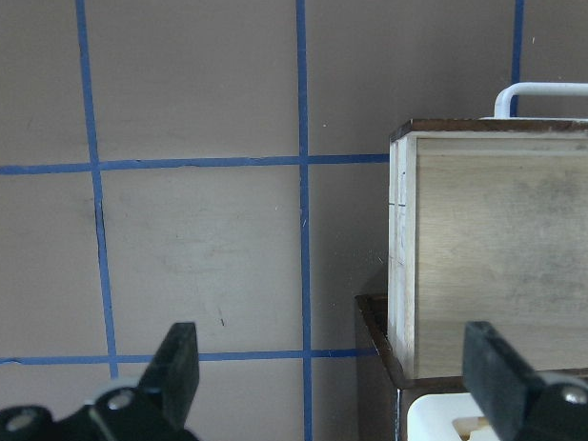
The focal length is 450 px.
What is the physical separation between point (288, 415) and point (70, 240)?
0.339m

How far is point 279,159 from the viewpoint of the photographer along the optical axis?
510mm

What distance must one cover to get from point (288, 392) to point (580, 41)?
53.2 centimetres

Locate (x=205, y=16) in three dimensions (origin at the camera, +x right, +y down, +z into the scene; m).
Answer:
(-0.097, -0.223, 0.486)

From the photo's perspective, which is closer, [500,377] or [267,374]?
[500,377]

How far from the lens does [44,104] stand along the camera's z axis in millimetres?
500

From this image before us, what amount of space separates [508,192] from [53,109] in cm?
48.5

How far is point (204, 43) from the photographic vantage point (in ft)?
1.608

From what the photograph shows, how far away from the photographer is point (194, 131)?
19.88 inches

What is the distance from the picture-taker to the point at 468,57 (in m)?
0.493

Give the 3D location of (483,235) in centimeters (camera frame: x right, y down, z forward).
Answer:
(17.2, 1.4, 40.3)

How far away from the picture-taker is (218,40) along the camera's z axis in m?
0.490

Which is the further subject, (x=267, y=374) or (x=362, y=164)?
(x=267, y=374)

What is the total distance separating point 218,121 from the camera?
50.3cm

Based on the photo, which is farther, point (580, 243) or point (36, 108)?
point (36, 108)

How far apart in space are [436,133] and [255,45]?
0.252 m

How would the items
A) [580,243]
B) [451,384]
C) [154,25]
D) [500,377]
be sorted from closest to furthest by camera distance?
[500,377] < [451,384] < [580,243] < [154,25]

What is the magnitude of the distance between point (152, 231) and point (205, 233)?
6.2cm

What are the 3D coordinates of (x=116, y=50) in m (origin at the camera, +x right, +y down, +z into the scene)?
(-0.195, -0.187, 0.491)

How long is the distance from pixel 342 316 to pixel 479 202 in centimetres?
22.0

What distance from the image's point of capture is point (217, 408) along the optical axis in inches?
21.90

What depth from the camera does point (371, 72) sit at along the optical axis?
1.626 ft

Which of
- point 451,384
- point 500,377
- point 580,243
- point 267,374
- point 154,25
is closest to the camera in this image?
point 500,377
